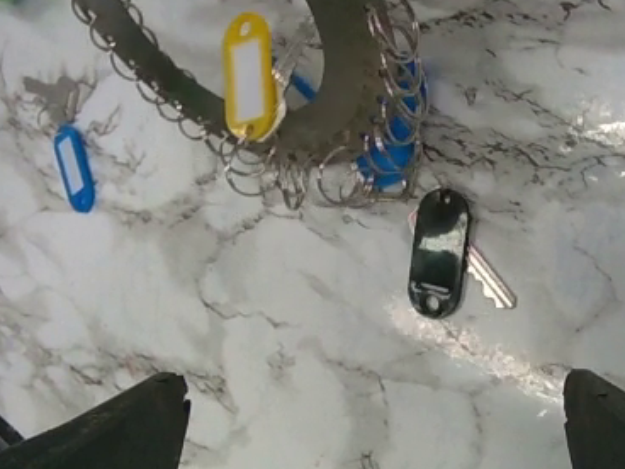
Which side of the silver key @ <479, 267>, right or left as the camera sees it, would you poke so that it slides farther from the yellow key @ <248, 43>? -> left
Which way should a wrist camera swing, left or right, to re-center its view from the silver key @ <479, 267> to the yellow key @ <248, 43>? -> left
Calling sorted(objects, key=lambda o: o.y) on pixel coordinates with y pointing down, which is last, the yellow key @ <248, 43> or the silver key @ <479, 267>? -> the silver key
